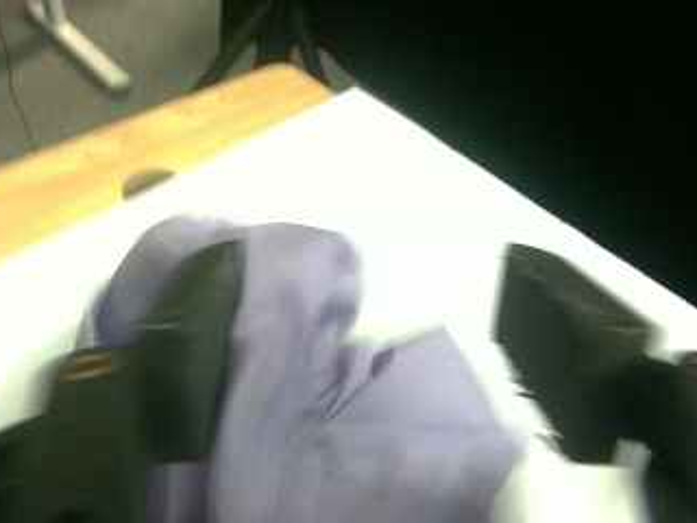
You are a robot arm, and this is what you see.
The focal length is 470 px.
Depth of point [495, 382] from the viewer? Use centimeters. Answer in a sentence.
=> The distance between the lens and point [495, 382] is 32 cm.
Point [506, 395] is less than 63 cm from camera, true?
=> yes
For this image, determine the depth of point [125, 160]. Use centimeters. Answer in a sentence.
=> The z-distance from the camera to point [125, 160] is 38 cm.
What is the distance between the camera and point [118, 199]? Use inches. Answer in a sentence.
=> In camera coordinates, point [118, 199] has a depth of 14 in.
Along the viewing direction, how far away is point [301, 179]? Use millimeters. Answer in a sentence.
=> The camera is separated from point [301, 179] by 395 mm.
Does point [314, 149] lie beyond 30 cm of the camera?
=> yes
